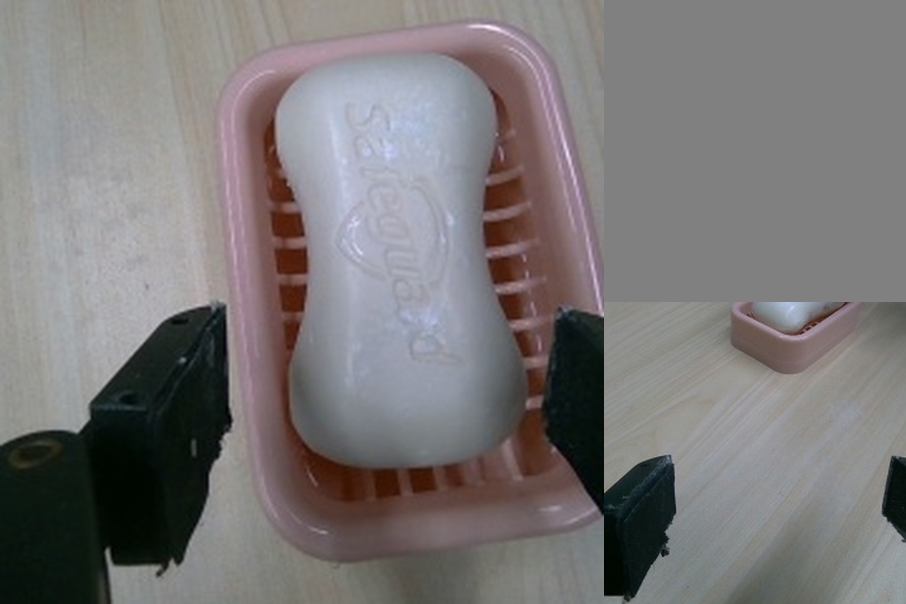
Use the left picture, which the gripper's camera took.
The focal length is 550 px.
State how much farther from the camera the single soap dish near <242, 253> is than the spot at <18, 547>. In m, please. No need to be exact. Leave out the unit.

0.08

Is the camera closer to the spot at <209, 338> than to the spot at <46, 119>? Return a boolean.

true

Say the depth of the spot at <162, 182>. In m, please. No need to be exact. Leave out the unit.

0.17

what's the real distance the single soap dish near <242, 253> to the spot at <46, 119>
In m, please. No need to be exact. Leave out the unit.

0.09

